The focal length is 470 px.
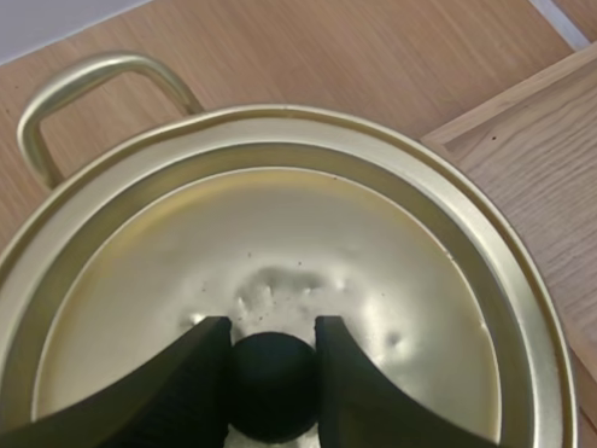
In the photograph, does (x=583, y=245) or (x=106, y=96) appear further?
(x=106, y=96)

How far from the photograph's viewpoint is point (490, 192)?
0.719ft

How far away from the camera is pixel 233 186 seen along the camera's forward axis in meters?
0.153

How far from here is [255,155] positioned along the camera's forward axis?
0.153m

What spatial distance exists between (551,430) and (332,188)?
0.314 feet

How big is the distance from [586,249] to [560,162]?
0.044 m

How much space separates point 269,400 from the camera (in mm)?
112

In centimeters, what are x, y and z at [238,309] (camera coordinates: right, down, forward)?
(-1.7, 2.5, 13.7)

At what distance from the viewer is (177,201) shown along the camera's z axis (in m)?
0.151

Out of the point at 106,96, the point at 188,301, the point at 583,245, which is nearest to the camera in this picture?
the point at 188,301

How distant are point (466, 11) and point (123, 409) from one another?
10.59 inches

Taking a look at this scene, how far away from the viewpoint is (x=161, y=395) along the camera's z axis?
81mm

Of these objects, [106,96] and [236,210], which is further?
[106,96]

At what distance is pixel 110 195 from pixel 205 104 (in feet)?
0.356

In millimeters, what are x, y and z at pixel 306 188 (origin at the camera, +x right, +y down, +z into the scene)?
(3, -11, 153)

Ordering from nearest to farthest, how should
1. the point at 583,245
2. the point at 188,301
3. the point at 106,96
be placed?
the point at 188,301, the point at 583,245, the point at 106,96

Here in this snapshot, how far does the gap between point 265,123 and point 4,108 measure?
16.1cm

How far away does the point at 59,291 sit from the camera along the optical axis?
141 millimetres

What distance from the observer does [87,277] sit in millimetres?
144

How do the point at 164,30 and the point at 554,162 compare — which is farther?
the point at 164,30

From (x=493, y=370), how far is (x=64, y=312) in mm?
128

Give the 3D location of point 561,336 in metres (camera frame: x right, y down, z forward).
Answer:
(0.078, 0.033, 0.135)

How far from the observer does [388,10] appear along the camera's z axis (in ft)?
0.852
